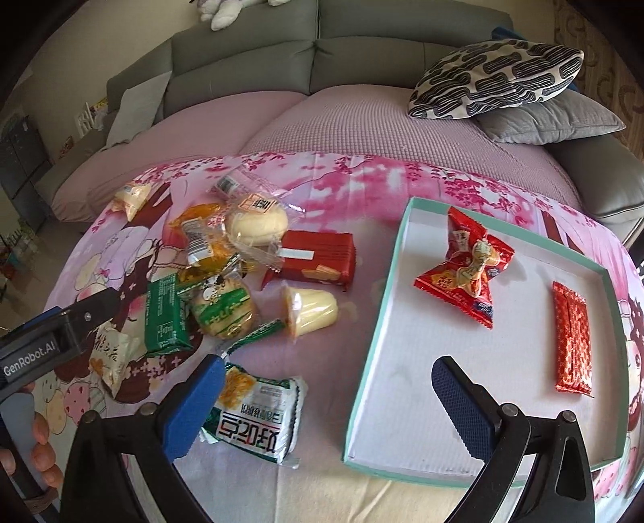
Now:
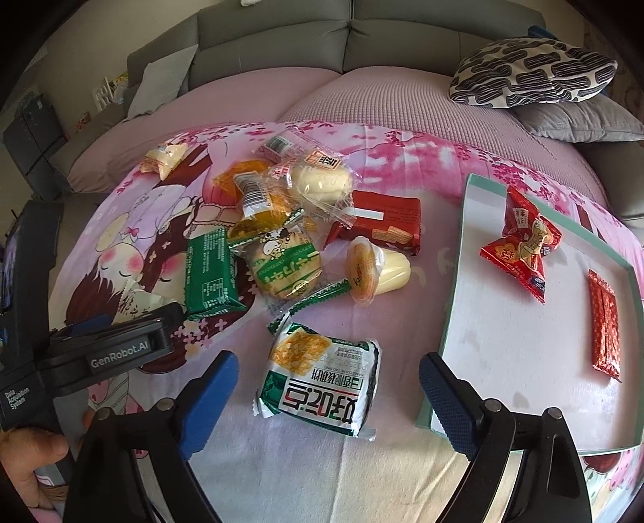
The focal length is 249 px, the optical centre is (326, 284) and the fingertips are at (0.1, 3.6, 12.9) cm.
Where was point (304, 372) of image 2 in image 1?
[234, 406]
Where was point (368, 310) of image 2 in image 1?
[299, 348]
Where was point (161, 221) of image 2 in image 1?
[128, 263]
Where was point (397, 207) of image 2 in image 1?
[328, 244]
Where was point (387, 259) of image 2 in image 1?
[314, 300]
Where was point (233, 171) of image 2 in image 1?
[183, 218]
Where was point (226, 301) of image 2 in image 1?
[175, 342]
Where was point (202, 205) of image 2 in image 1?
[161, 248]
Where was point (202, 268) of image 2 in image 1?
[157, 311]
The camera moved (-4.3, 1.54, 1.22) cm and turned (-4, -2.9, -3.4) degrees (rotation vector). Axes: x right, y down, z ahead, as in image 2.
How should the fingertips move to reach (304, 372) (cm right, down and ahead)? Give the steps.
In image 1: (234, 406)
Lens distortion: too large to triangulate
Estimated depth ≈ 13.3 cm
Right of the camera ≈ -1.3 cm
Down from the camera ≈ 4.9 cm
From the fingertips = (right, down, depth) − fingertips = (-1.3, 4.9, 13.3) − (0.1, 3.6, 12.9) = (-1.4, 1.3, 0.4) cm
If I closed now, would that point be between the fingertips? maybe
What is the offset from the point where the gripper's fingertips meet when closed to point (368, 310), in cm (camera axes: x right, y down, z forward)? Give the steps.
In image 1: (299, 348)
Lens distortion: small
Without the rotation = (299, 348) rotated by (4, 2.9, 3.4) degrees = (309, 328)
Parallax in x = 309 − 368 = -59 px
Pixels from centre = 309 − 326 = -17 px
Depth = (focal length × move right − pixels from centre × move ahead) / parallax = (249 × (-4.3) − (-17) × 1.22) / (-59) = (-1070.7 − (-20.74)) / (-59) = -1049.96 / (-59) = 17.8 cm
Right of the camera = (x − centre x) × depth / focal length = (368 − 326) × 17.8 / 249 = 3.0 cm
Down from the camera = (y − centre y) × depth / focal length = (310 − 284) × 17.8 / 249 = 1.9 cm
From the fingertips = (right, down, depth) − fingertips = (3.0, 1.9, 17.8) − (0.1, 3.6, 12.9) = (2.9, -1.7, 4.9) cm
If I closed now, would that point be between the fingertips? no
